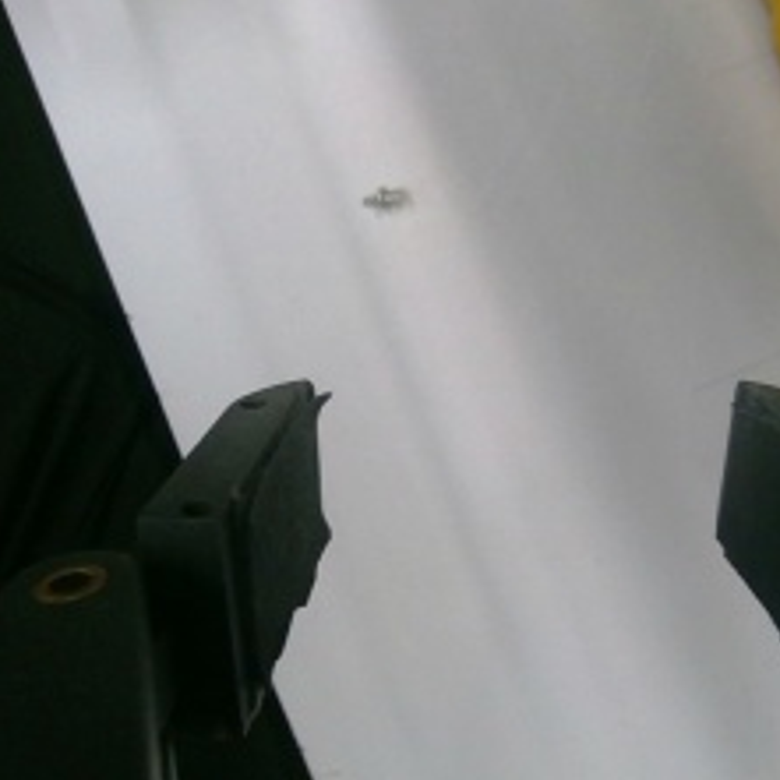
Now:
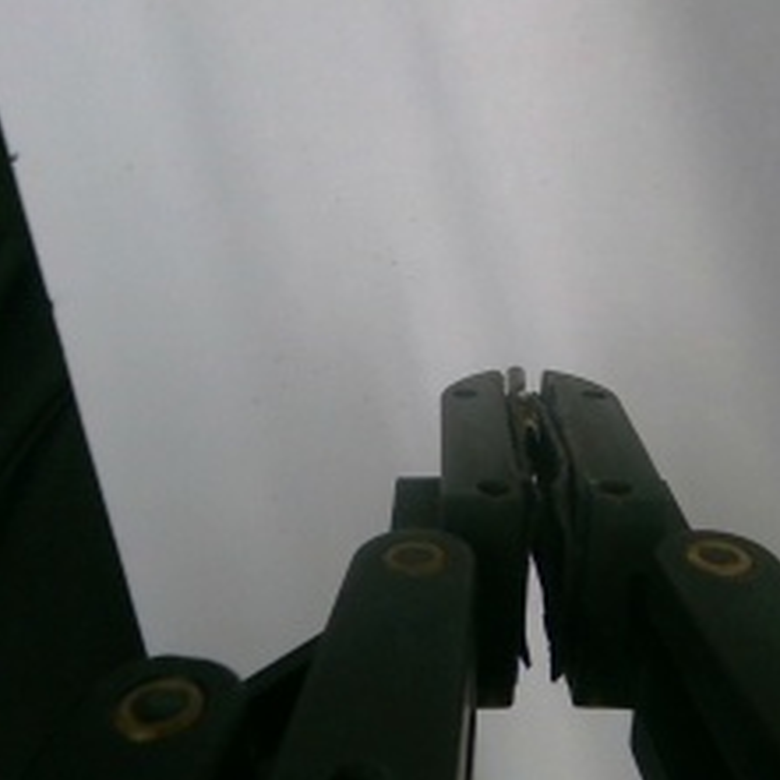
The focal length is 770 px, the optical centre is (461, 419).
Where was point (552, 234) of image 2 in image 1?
[429, 333]
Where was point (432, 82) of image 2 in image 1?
[359, 261]
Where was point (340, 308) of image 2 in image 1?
[323, 380]
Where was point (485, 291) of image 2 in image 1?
[398, 364]
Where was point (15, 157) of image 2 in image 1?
[131, 315]
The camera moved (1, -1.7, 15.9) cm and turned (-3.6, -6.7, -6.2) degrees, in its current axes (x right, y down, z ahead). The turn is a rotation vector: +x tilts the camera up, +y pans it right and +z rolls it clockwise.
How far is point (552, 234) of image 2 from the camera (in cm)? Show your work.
Match in image 1: (429, 333)
Lens distortion: small
Without the rotation = (429, 333) rotated by (3.6, 6.7, 6.2) degrees = (531, 285)
Parallax in y = 285 − 234 = 51 px
Pixels from centre = 285 − 419 = -134 px
Depth = (focal length × move down − pixels from centre × move ahead) ÷ parallax = (770 × (-1.7) − (-134) × 15.9) ÷ 51 = (-1309 − (-2130.6)) ÷ 51 = 821.6 ÷ 51 = 16.1 cm
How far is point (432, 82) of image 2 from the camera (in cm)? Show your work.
Match in image 1: (359, 261)
Lens distortion: small
Without the rotation = (359, 261) rotated by (3.6, 6.7, 6.2) degrees = (469, 206)
Parallax in y = 206 − 82 = 124 px
Pixels from centre = 206 − 419 = -213 px
Depth = (focal length × move down − pixels from centre × move ahead) ÷ parallax = (770 × (-1.7) − (-213) × 15.9) ÷ 124 = (-1309 − (-3386.7)) ÷ 124 = 2077.7 ÷ 124 = 16.8 cm
